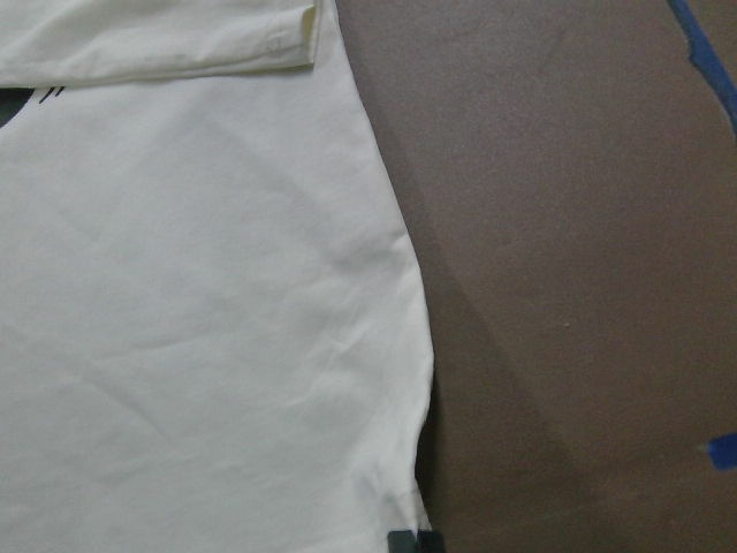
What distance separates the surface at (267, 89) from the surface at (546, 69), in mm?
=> They're about 127 mm apart.
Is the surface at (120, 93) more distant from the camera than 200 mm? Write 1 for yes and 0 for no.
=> 1
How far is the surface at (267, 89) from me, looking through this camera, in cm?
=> Looks like 25 cm.
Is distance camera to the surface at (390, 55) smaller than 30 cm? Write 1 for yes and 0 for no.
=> 1
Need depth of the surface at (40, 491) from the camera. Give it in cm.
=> It's roughly 23 cm from the lens.
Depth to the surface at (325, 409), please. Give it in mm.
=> Approximately 209 mm.
